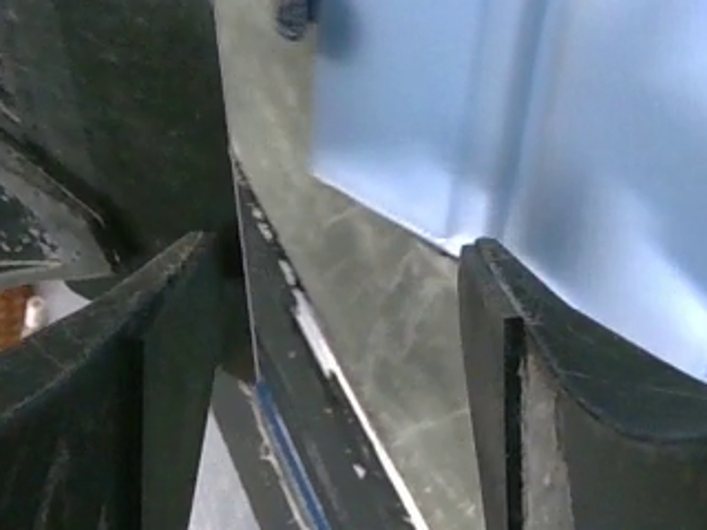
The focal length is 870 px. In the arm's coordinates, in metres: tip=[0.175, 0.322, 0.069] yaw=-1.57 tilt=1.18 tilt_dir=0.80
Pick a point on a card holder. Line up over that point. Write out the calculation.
Card holder: pixel (615, 56)
Where the gripper would land: (579, 206)
Gap right in the picture: about 0.009 m
Gap up in the picture: about 0.030 m
Picture right, in the arm's axes = (cos(yaw), sin(yaw)) = (cos(-1.57), sin(-1.57)) = (0.001, -1.000)
Picture up, in the arm's axes = (-sin(yaw), cos(yaw)) = (1.000, 0.001)
Move = gap right * picture right + gap up * picture up = 0.009 * (0.001, -1.000) + 0.030 * (1.000, 0.001) = (0.030, -0.009) m
New position = tip + move = (0.175, 0.322) + (0.030, -0.009) = (0.205, 0.313) m
Length of the move = sqrt(0.030^2 + (-0.009)^2) = 0.031 m
Lined up to begin with (within 0.02 m)? 0.031 >= 0.02, so no
